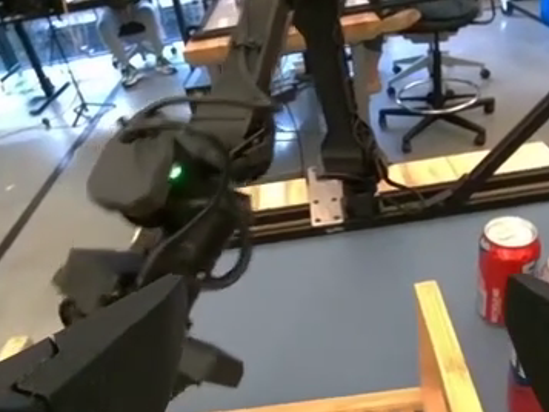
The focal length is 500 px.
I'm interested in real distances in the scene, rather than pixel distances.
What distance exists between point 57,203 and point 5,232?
1.079 ft

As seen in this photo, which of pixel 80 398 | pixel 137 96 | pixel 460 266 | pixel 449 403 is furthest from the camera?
pixel 137 96

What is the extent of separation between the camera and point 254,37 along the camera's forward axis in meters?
0.508

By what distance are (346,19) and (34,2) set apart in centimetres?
300.8

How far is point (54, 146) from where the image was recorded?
3.802 m

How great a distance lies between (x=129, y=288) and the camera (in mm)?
349

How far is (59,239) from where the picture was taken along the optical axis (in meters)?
2.669

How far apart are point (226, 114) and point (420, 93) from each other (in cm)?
308.0

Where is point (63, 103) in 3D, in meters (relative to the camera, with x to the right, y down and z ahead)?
(-1.936, -0.943, 4.684)

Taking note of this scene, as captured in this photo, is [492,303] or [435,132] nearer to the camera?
[492,303]

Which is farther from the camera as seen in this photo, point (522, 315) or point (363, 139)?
point (363, 139)

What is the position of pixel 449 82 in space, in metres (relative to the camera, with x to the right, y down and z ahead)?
(1.226, -0.864, 3.413)

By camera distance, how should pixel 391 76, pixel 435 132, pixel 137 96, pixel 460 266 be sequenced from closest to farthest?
pixel 460 266 → pixel 435 132 → pixel 391 76 → pixel 137 96

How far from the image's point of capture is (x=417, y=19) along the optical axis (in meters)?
2.219

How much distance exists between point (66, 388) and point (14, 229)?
3.083 metres

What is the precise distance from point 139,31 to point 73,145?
1393 mm

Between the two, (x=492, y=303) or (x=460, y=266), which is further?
(x=460, y=266)

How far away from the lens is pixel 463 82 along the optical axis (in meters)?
3.363

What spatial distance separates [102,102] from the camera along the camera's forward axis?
174.62 inches

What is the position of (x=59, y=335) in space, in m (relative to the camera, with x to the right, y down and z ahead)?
(-0.033, 0.020, 0.077)

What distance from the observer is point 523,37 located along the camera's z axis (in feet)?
13.370

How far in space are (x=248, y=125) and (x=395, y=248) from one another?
1.282 feet

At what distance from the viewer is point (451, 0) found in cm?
234.6
